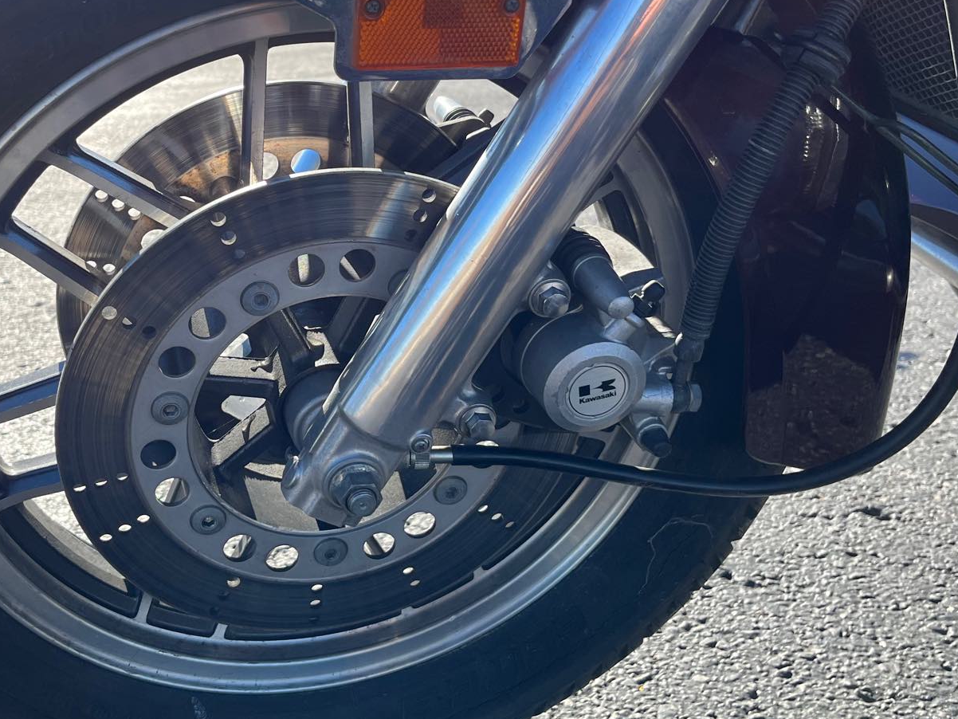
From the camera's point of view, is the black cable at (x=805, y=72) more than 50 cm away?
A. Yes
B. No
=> A
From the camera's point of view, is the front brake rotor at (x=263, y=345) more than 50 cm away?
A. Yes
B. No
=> A
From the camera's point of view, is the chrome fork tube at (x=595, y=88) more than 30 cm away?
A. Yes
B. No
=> A
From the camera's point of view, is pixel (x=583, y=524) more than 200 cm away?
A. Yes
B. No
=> B
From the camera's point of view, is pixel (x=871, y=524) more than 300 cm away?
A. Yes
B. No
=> B
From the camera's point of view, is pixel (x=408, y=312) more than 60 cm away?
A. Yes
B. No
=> A
